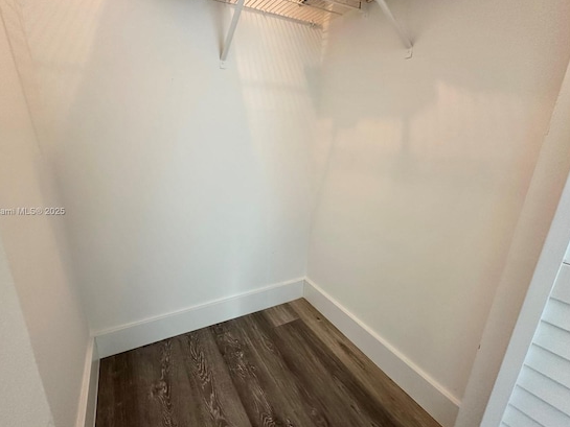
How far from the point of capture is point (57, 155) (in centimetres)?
105

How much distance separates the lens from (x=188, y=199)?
1413 millimetres

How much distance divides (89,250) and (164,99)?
791mm

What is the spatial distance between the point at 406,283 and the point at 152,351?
1.39m

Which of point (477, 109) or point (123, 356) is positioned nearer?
point (477, 109)

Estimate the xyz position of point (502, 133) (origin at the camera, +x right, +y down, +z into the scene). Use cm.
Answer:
(72, -27, 96)

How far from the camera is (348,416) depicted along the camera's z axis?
4.07 ft

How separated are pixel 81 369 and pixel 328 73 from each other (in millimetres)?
1897

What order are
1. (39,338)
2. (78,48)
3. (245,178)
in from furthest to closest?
(245,178)
(78,48)
(39,338)

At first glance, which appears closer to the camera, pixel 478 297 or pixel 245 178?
pixel 478 297

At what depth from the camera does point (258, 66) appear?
56.0 inches

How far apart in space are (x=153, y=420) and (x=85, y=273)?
725 mm

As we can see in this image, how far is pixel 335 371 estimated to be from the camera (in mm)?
1457

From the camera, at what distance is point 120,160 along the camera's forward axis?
119 centimetres

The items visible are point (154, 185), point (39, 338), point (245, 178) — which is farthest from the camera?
point (245, 178)

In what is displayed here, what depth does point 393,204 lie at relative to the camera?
53.3 inches

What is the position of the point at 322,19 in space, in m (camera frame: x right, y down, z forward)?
(0.21, -1.11, 1.55)

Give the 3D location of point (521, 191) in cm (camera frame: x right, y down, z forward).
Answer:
(76, -7, 94)

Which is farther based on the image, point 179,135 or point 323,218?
point 323,218

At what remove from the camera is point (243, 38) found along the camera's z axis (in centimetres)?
134

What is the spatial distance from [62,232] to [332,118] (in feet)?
4.83

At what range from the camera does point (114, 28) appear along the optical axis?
105cm

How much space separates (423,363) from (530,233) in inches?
32.6
